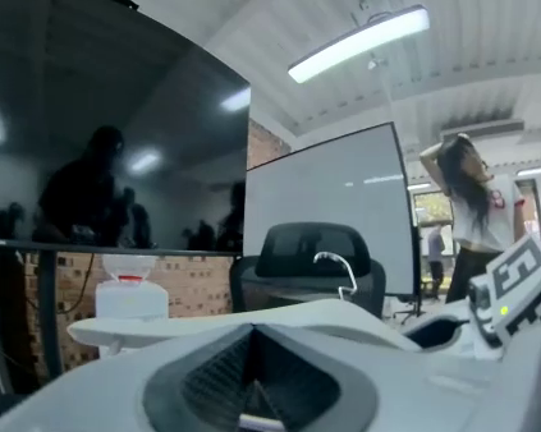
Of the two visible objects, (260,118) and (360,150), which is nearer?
(360,150)

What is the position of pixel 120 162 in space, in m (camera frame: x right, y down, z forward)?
(-0.305, -0.117, 0.326)

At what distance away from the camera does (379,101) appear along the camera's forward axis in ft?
6.678

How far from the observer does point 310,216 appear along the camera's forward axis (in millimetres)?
1102

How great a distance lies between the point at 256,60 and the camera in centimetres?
165.5

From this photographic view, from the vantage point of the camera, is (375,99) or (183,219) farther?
(375,99)

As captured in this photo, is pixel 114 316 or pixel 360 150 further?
pixel 360 150

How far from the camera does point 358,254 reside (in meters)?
0.533

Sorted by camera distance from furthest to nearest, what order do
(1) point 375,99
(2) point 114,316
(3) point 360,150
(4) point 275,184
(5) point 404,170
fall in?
(1) point 375,99, (4) point 275,184, (3) point 360,150, (5) point 404,170, (2) point 114,316

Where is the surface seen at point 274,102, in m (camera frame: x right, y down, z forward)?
(0.075, -1.428, 2.284)

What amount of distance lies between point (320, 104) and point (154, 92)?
2427 millimetres

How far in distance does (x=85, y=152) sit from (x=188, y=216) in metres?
0.268

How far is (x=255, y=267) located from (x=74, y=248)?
437 mm

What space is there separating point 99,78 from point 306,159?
1086mm

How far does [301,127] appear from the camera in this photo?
8.993 ft

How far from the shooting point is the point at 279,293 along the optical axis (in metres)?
0.515

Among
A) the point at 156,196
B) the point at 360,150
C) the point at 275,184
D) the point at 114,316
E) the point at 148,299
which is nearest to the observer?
the point at 156,196

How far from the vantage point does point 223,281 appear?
126.4cm

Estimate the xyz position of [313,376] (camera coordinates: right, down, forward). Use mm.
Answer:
(18, 60, 60)

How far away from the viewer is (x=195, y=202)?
464 mm

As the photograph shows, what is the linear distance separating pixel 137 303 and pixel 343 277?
2.345 feet

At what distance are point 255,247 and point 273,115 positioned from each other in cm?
201.4

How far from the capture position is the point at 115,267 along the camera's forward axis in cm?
58.5
